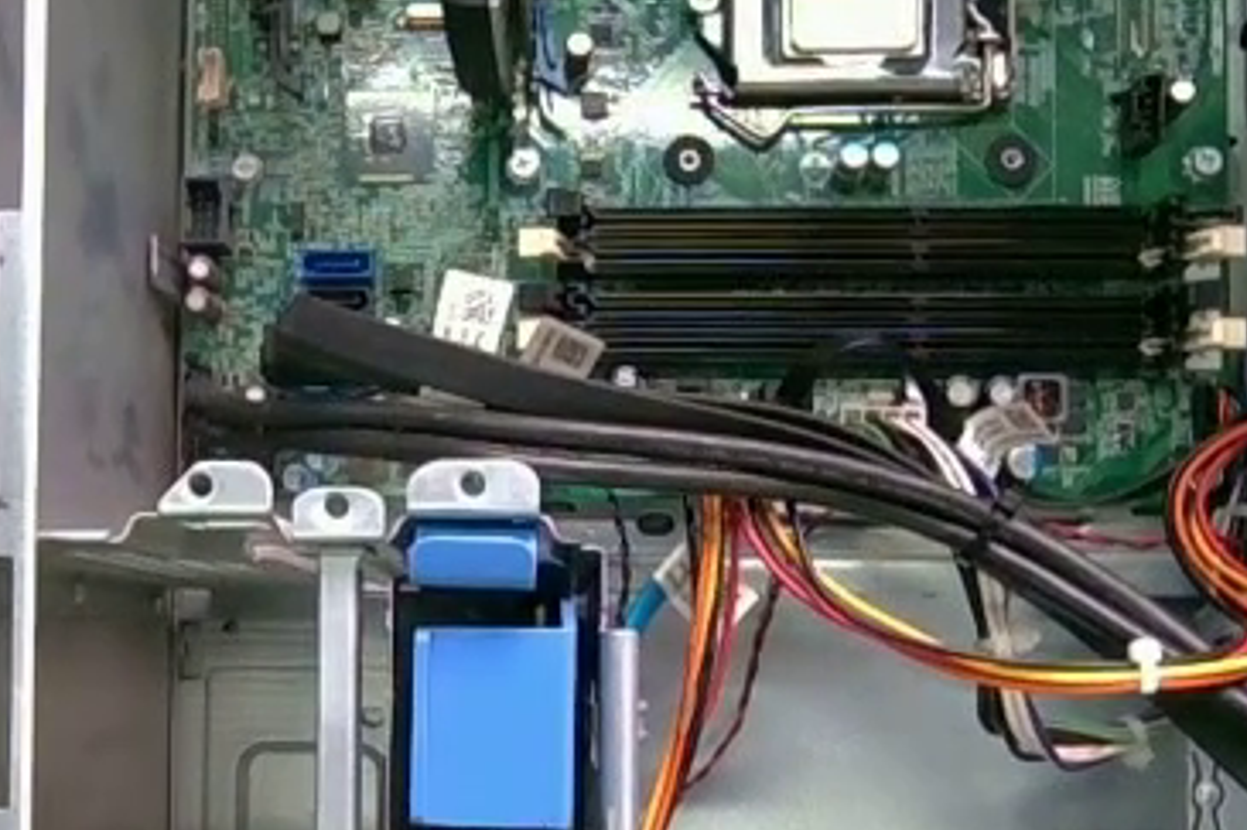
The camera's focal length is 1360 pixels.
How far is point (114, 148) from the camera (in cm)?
28.3
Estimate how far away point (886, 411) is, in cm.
29.4
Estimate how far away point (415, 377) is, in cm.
25.3
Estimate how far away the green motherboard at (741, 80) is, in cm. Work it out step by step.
Actual span ≈ 24.6 cm
Edges: (189, 80), (1224, 80)
Span in the image = 1224 - 189 = 1035 px
Distance = focal length · actual span / span in the image = 1360 · 24.6 / 1035 = 32.3 cm
